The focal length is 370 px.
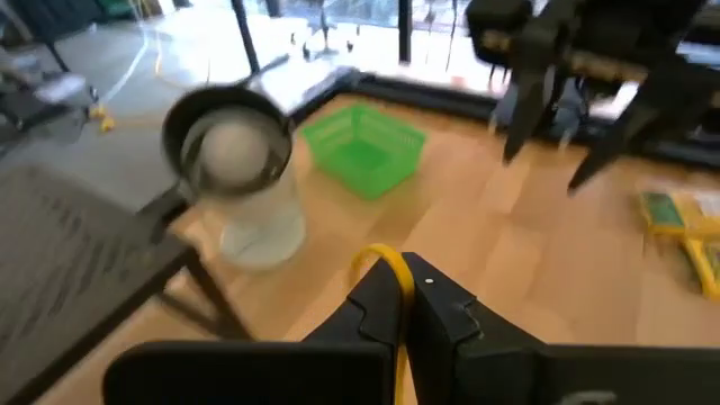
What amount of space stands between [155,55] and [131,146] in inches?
65.71

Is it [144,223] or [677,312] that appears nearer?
[144,223]

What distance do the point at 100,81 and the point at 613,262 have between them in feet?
12.767

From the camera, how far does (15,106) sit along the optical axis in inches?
104.29

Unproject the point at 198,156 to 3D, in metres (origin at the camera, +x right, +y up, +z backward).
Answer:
(-0.149, 0.045, -0.329)

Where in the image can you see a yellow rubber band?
[405, 276]

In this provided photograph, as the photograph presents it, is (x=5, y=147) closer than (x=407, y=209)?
No

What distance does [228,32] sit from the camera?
3.740 m

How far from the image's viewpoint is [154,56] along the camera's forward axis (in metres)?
3.448

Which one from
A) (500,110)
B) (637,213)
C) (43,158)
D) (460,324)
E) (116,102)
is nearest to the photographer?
(460,324)

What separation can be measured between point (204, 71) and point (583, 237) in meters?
3.316

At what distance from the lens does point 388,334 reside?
0.062m

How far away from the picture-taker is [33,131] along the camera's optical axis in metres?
2.597

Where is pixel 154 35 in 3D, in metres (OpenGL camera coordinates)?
(-2.241, 1.835, -3.873)

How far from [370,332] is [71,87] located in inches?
142.52

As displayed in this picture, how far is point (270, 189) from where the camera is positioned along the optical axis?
315 millimetres

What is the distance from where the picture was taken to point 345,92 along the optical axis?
2.354 ft

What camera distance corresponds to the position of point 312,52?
3248 mm
